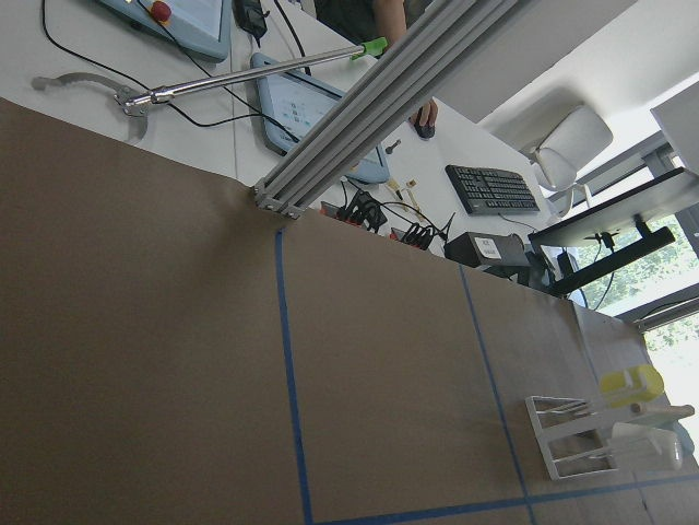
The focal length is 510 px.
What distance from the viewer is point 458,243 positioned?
1.097 meters

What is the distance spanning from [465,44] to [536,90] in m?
2.048

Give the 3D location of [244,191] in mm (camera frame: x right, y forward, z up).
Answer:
(-134, 640, 93)

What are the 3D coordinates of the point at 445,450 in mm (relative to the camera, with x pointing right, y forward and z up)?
(126, 673, -244)

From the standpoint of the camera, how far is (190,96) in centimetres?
81.1

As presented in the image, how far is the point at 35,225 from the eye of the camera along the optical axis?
455 millimetres

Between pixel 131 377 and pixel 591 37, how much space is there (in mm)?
2254

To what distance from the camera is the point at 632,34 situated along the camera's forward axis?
2.087 metres

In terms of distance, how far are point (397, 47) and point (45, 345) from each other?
40.9cm

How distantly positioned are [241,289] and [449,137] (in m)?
1.020

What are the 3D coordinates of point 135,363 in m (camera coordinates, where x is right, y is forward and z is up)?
(-0.194, 0.459, -0.089)

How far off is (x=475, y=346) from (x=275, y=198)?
420 millimetres

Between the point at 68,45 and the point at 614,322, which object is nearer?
the point at 68,45

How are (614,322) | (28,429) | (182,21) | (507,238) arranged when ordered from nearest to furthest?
(28,429) < (182,21) < (507,238) < (614,322)

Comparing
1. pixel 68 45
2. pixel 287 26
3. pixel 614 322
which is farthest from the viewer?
pixel 614 322

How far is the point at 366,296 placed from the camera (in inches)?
28.03

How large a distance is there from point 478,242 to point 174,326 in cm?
75.7

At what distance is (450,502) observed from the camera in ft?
2.087

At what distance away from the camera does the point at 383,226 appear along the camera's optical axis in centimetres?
100.7

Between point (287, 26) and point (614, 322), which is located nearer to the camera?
point (287, 26)

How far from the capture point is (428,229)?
964 millimetres

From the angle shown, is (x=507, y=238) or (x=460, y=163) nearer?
(x=507, y=238)

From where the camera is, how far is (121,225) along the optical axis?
51.1cm
